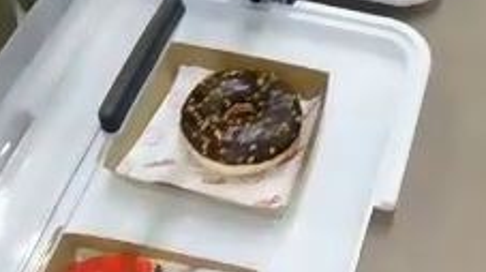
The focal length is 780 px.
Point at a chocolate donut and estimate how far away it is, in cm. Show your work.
Location: (243, 114)
Edge pixels: (180, 122), (300, 122)
Apparent size = 300 - 180 = 120 px
True size ~ 9.0 cm
Distance from the camera = focal length * true size / apparent size = 780 * 9.0 / 120 = 58.5 cm
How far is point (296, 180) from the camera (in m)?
0.572
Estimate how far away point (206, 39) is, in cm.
65.8
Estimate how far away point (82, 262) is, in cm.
49.0
